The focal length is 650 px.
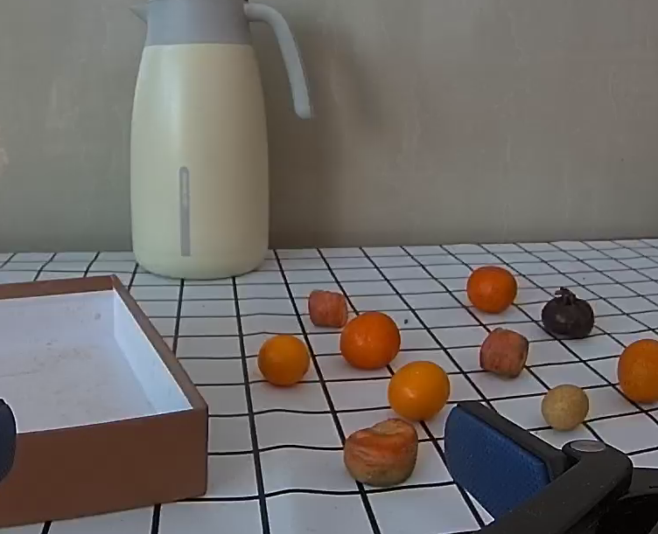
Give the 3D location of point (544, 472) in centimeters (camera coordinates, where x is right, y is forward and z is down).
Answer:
(3.7, 10.3, 3.4)

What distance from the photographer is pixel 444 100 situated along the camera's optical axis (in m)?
0.756

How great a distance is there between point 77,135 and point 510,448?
2.244ft

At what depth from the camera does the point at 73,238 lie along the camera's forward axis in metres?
0.720

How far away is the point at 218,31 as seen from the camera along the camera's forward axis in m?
0.566

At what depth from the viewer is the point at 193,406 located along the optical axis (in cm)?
28.5

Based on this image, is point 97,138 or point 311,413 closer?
point 311,413

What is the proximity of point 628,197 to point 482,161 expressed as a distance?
234mm

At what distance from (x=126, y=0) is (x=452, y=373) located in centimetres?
53.2

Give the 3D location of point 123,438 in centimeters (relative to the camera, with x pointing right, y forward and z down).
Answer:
(-8.5, 26.3, 7.4)

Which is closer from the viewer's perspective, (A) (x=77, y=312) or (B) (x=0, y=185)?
(A) (x=77, y=312)

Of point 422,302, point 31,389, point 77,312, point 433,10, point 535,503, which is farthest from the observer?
point 433,10

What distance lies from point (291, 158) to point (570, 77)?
0.375m

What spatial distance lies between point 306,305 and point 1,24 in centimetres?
47.6

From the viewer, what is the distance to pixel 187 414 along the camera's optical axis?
0.901 feet

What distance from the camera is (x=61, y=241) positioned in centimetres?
71.8

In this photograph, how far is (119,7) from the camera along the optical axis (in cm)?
66.6

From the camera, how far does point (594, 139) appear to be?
803 mm

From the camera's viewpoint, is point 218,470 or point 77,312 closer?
point 218,470

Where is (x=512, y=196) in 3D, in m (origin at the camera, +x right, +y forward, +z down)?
(0.232, 0.801, -0.087)

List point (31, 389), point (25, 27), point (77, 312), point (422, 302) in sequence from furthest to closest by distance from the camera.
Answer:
point (25, 27), point (422, 302), point (77, 312), point (31, 389)

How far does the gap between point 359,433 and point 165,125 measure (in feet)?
1.223

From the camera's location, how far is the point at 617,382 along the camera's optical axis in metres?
0.419
